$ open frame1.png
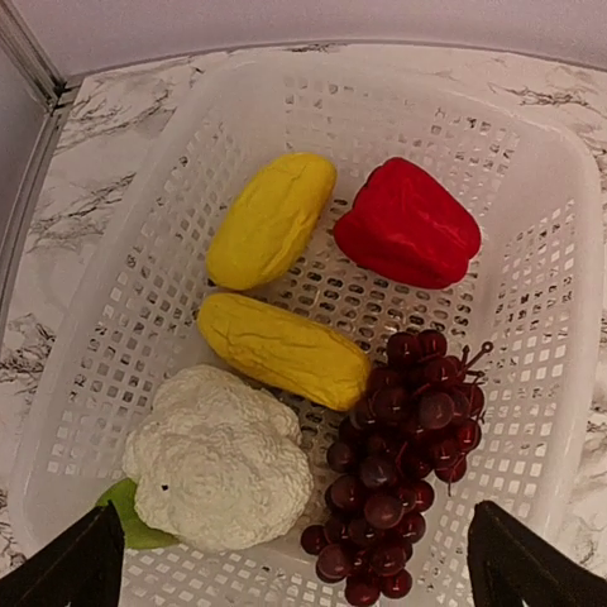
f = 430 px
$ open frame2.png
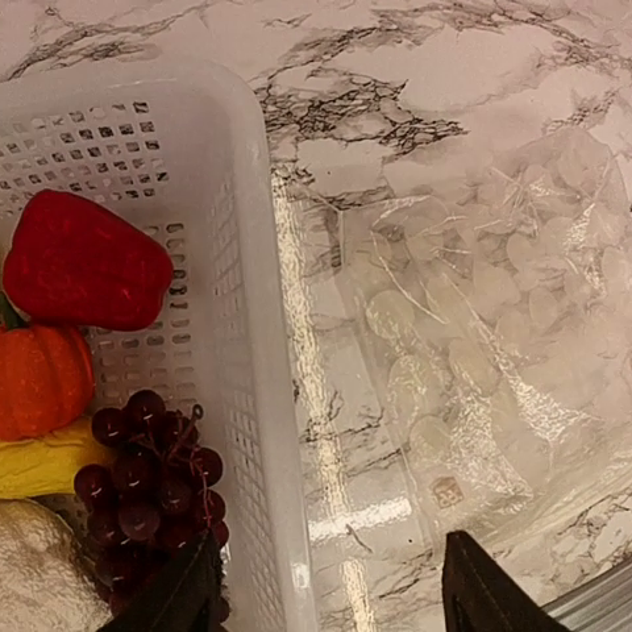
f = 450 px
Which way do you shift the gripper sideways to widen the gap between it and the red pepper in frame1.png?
Left.
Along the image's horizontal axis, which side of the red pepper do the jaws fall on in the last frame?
Right.
